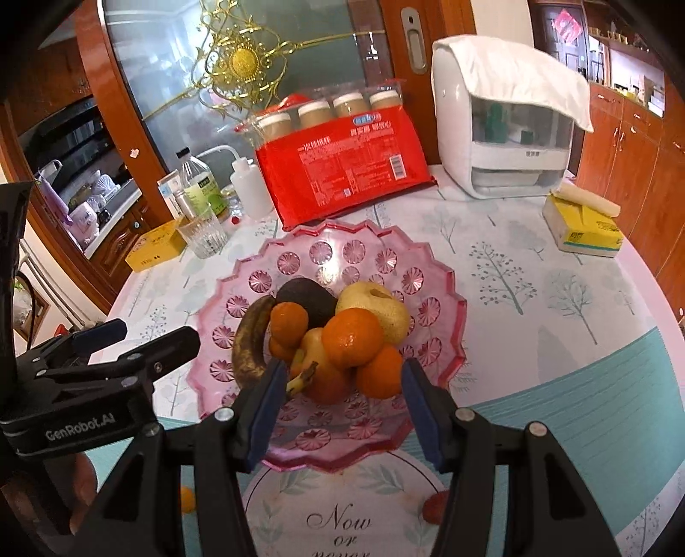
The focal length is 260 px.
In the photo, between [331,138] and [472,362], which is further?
[331,138]

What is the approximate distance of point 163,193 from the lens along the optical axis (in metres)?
0.516

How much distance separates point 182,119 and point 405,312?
655mm

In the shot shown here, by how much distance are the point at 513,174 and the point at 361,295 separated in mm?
380

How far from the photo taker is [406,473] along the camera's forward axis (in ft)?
0.615

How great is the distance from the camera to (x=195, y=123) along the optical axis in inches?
17.83

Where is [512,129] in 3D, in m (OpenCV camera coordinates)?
(0.273, -0.268, 0.293)

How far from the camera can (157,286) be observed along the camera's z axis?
44.9 cm

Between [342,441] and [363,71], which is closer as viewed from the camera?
[342,441]

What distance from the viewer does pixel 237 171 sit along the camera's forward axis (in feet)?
1.437

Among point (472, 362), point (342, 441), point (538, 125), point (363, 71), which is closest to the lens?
point (342, 441)

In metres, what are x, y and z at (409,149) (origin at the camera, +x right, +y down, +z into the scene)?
(0.115, -0.253, 0.394)

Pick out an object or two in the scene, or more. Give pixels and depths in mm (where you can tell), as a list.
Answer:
- brown banana [248,343]: 247 mm
- red fruit [434,506]: 146 mm
- pink glass fruit plate [445,300]
- pear [376,302]: 220 mm
- dark avocado [306,296]: 271 mm

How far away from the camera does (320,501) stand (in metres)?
0.183

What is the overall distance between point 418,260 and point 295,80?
0.471 m

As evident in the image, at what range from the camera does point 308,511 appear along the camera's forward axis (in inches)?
6.99

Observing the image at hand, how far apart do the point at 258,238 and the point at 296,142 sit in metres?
0.189

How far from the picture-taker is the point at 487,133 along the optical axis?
0.991 ft
